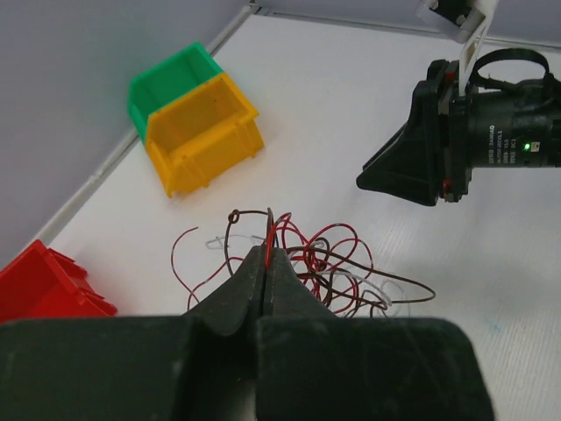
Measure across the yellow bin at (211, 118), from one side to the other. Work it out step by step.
Real span ≈ 13.3 cm
Edges: (180, 98), (223, 171)
Span in the image = √((223 - 180)² + (171 - 98)²) = 85 px
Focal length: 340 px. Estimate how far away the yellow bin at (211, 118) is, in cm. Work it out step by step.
Depth = focal length × real span / span in the image = 340 × 13.3 / 85 = 53.2 cm
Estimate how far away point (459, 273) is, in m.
0.393
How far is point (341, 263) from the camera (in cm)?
43.0
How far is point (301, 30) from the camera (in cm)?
69.5
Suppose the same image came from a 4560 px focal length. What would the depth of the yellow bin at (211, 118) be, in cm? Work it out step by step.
Depth = focal length × real span / span in the image = 4560 × 13.3 / 85 = 713.5 cm
